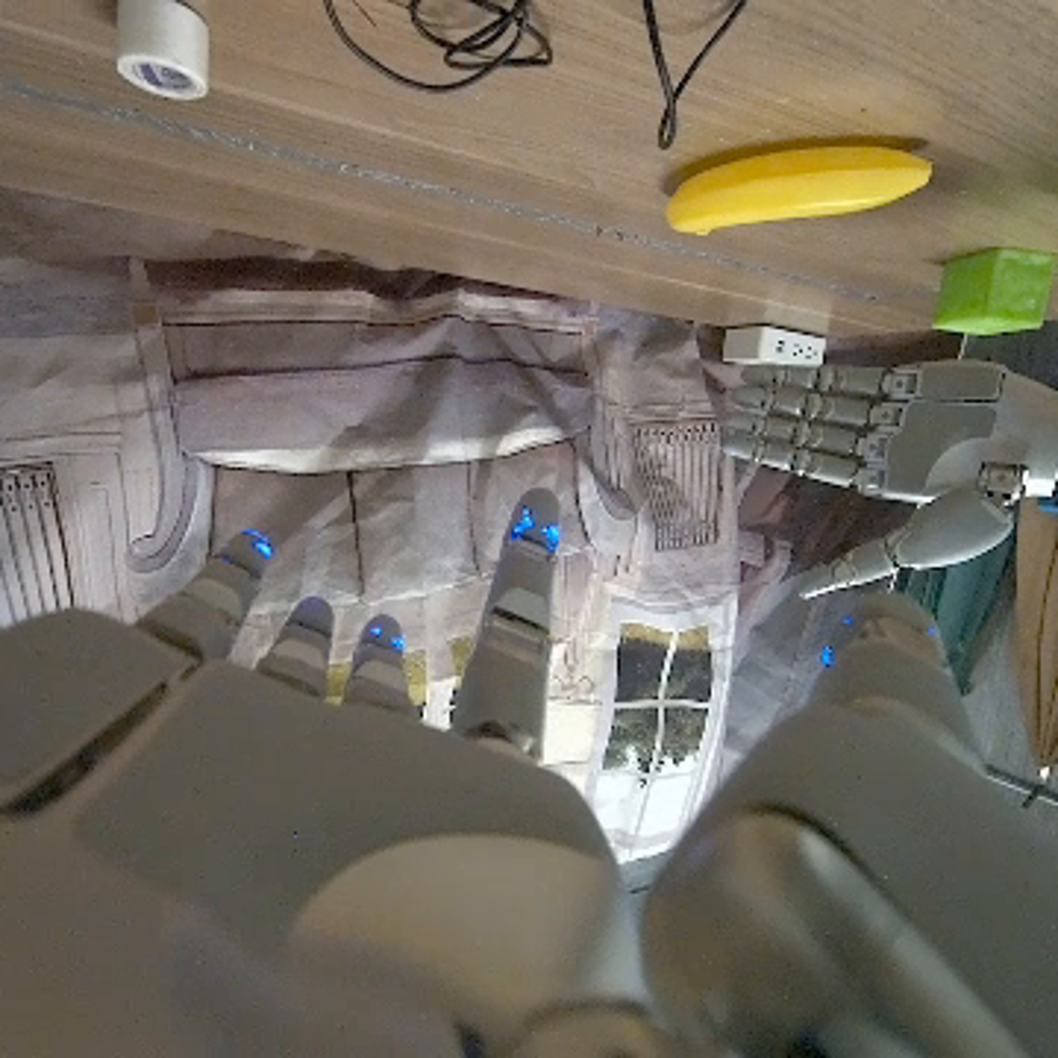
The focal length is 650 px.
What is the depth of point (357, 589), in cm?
77.9
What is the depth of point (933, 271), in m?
0.62
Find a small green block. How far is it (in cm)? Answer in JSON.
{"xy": [1006, 283], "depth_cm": 54.9}
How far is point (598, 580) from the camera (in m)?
0.98
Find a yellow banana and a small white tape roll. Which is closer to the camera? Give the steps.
Yellow banana: pixel (794, 189), depth ≈ 39.4 cm
Small white tape roll: pixel (163, 45), depth ≈ 30.4 cm
Comparison: 30.4 < 39.4
Closer to the camera: small white tape roll
